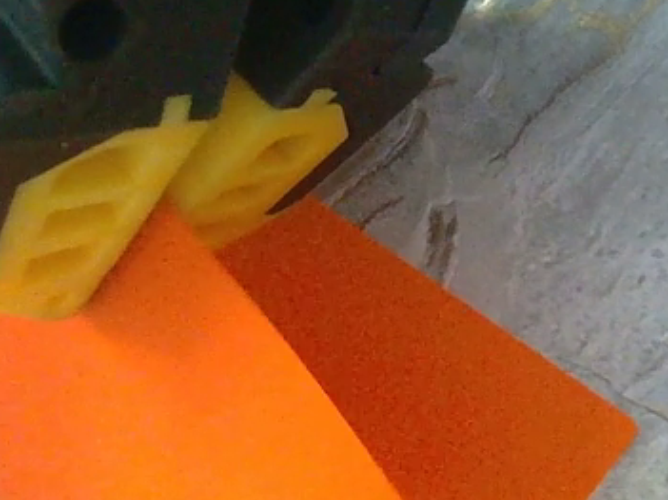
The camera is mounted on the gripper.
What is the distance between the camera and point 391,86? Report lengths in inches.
3.6 inches.

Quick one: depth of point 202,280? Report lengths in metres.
0.094 metres.

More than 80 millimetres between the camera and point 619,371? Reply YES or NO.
YES.

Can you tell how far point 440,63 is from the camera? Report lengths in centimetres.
14.8 centimetres.

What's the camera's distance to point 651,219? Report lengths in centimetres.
12.4 centimetres.

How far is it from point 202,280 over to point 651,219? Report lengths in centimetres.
7.6 centimetres.

